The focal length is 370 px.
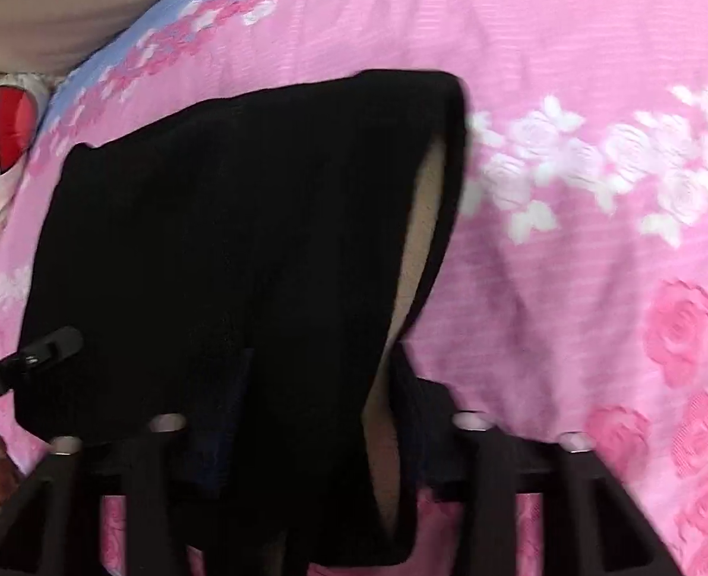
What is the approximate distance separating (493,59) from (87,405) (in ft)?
0.926

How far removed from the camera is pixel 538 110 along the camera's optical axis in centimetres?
12.2

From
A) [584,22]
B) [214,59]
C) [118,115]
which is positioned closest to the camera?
[584,22]

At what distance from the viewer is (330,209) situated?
13.0 centimetres

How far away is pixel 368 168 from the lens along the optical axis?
0.418 ft

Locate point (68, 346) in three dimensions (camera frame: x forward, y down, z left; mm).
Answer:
(165, 39, 167)

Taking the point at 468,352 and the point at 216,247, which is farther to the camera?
the point at 216,247

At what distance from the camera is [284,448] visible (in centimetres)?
11.7

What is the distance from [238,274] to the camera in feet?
0.470

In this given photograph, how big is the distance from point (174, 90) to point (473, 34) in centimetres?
24.1

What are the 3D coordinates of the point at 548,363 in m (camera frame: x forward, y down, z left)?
(0.106, 0.025, -0.064)

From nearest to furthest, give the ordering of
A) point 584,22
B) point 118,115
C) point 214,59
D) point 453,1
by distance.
point 584,22 → point 453,1 → point 214,59 → point 118,115

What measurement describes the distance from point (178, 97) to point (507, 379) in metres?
0.296

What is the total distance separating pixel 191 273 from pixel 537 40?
19.7cm

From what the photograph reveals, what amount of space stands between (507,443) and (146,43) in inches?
19.89

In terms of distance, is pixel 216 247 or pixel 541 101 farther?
pixel 216 247

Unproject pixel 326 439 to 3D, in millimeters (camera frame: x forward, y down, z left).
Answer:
(114, 51, 8)

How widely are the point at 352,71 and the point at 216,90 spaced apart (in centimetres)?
11.3

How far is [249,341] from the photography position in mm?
131

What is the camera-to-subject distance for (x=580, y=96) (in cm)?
11.4

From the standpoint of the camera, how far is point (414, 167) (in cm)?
12.3

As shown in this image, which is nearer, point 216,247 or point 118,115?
point 216,247

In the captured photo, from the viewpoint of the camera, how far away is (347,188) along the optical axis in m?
0.129
